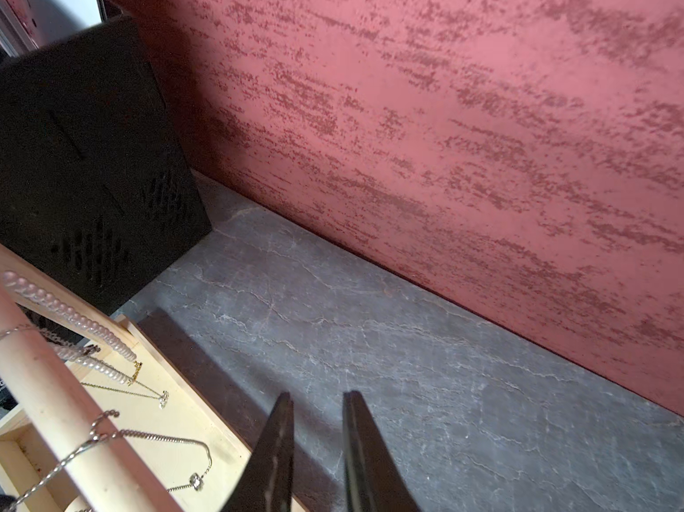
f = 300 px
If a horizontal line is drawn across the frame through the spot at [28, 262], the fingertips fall below it.
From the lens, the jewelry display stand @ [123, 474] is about 110mm away.
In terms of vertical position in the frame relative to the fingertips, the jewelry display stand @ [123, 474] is further down.
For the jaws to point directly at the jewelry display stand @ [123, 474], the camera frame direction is down.
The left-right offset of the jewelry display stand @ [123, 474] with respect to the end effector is 72mm to the left.
